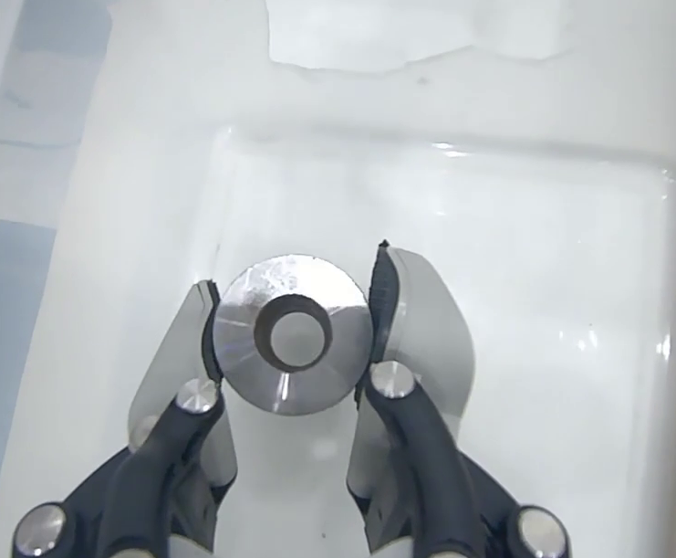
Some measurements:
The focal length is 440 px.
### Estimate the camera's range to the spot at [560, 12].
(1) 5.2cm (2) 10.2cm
(2)

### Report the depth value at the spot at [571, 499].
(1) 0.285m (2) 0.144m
(2)

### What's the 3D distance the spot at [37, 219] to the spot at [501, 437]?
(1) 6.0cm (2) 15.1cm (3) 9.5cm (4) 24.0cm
(2)

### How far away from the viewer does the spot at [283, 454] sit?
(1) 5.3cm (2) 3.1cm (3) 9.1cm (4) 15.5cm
(4)

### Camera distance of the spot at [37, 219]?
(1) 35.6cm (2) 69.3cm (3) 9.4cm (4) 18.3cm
(3)

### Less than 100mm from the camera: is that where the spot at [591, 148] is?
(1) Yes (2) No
(2)

